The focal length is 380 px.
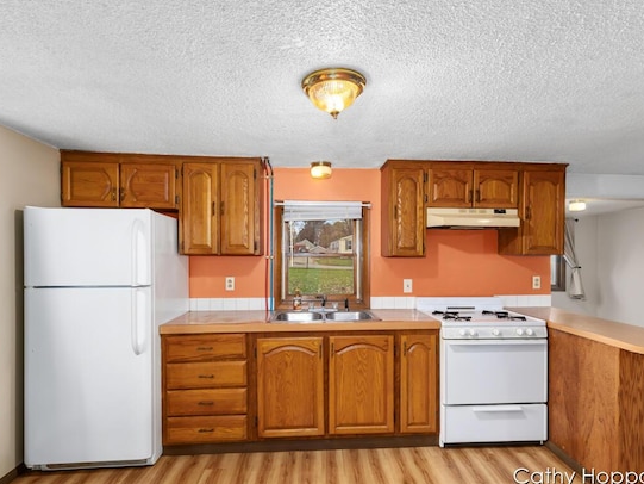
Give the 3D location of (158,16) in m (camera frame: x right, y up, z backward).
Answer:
(-0.54, 0.75, -1.29)

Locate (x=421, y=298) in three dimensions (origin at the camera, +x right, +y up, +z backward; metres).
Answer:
(0.89, -0.50, -3.38)

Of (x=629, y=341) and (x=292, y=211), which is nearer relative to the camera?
(x=629, y=341)

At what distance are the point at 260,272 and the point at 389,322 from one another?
1254mm

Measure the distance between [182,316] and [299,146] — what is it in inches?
63.5

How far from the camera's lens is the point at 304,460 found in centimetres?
262

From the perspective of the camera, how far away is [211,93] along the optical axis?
1.91m

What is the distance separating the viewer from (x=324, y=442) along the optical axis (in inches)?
109

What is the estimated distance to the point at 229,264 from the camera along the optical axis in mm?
3362

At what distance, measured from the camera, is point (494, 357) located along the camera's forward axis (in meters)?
2.71

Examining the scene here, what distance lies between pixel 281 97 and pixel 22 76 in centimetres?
115

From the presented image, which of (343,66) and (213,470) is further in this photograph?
(213,470)

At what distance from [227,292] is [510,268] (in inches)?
102

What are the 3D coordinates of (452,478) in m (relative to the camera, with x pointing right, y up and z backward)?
(0.83, -1.49, -2.38)

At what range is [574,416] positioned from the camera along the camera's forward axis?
2.45 meters

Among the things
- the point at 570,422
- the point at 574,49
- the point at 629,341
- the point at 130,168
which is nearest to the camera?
the point at 574,49

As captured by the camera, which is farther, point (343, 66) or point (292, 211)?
point (292, 211)

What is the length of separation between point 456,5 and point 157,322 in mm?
2465

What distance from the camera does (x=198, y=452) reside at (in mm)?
2702

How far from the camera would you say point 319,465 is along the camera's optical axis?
2.56 meters

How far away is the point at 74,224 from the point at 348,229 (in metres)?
2.12

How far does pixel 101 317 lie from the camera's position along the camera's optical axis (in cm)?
245

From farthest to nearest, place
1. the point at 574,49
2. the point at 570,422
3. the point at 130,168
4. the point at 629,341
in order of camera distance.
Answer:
the point at 130,168
the point at 570,422
the point at 629,341
the point at 574,49
